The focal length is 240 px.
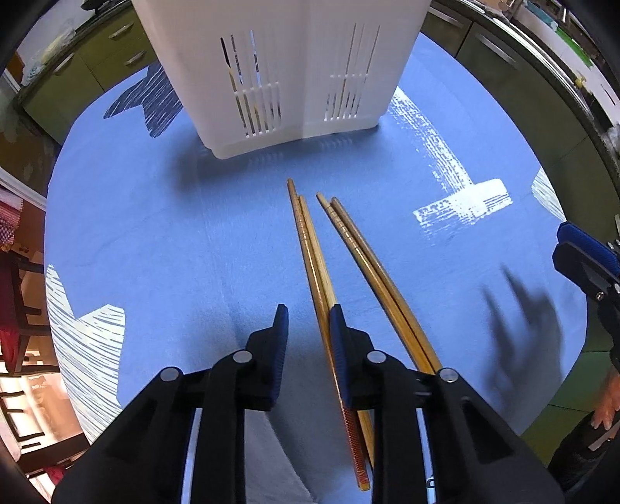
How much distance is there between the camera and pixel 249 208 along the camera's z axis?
0.15 m

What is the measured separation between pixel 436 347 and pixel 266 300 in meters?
0.12

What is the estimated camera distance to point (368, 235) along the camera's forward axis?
0.490ft

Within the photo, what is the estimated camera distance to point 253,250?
0.14 m

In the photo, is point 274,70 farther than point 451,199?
No

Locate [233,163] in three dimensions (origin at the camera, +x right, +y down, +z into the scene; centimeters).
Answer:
(-5.5, -6.6, 16.0)

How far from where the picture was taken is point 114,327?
129mm

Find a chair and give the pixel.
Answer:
[19,310]

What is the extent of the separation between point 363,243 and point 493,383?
0.520 ft

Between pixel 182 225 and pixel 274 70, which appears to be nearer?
pixel 274 70

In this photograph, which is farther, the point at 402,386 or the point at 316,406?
the point at 316,406

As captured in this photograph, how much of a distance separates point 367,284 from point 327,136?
114 millimetres

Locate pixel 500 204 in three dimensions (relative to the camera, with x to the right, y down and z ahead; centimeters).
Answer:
(17.5, -4.5, 16.1)

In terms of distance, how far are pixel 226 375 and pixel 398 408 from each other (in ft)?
0.18

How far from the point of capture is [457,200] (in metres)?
0.16

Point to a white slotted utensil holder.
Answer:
[279, 70]

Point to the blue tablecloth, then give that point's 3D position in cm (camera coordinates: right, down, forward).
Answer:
(155, 233), at (-11.0, -1.5, 14.7)

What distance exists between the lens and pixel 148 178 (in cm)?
15.7

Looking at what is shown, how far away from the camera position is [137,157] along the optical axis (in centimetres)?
16.3

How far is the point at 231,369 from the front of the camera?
0.234ft
